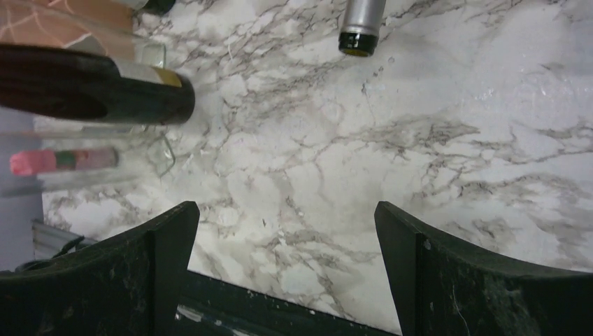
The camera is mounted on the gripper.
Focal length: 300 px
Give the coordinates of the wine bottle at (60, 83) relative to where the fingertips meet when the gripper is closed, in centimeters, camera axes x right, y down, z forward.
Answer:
-21.4, -9.8, 12.7
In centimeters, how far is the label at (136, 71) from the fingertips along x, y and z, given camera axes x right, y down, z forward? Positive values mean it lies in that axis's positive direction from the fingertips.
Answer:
-17.6, -12.9, 18.8
